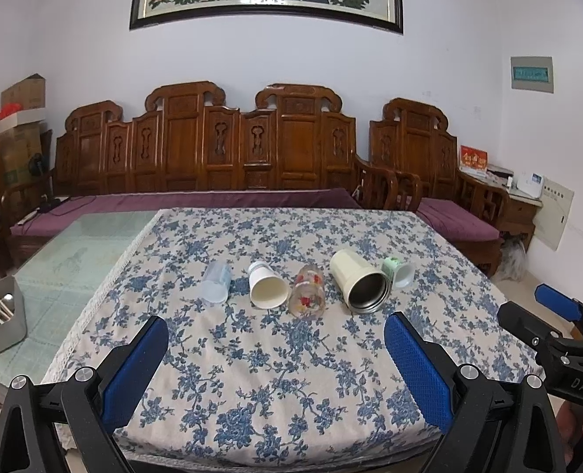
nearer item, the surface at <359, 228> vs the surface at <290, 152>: The surface at <359, 228>.
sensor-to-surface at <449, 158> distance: 1.61m.
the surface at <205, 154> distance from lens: 1.49m.
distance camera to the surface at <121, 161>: 1.44m.
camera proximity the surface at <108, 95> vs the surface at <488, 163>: The surface at <108, 95>.
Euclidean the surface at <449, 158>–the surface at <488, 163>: 0.45m.
